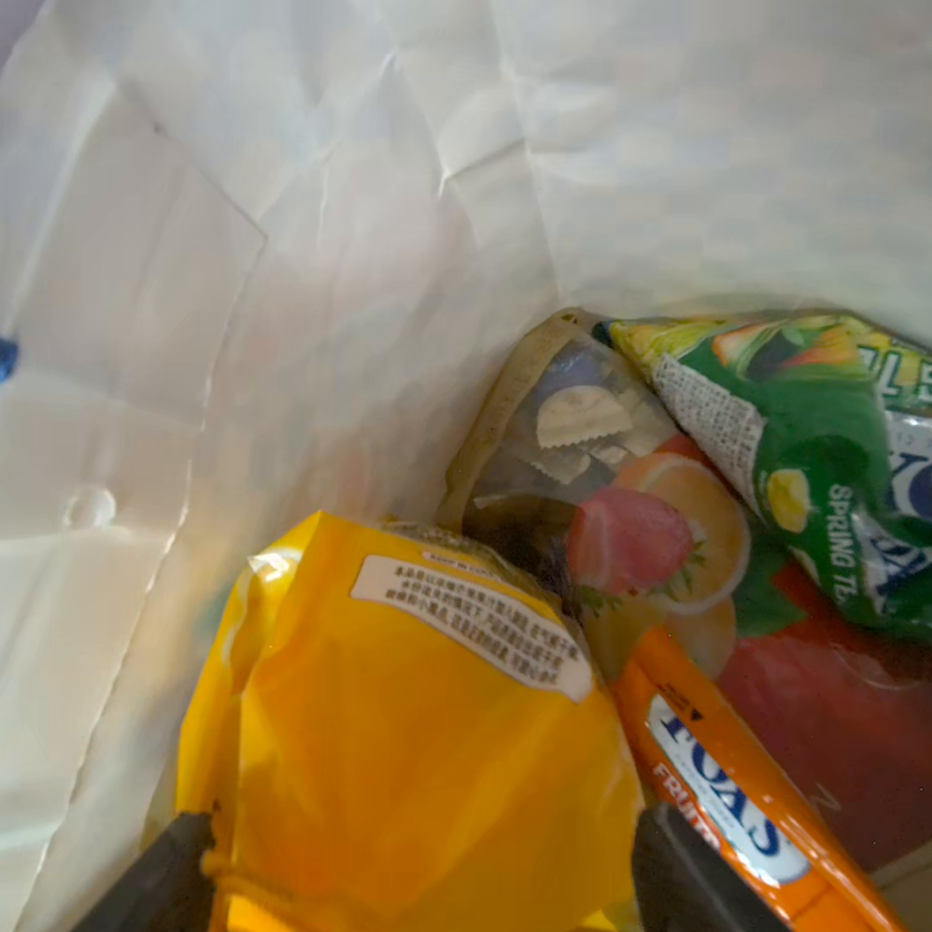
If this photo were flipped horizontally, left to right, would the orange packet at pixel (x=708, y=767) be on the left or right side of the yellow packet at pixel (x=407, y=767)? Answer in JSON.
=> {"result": "left"}
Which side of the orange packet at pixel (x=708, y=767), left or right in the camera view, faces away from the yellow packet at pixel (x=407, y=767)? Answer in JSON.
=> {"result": "right"}
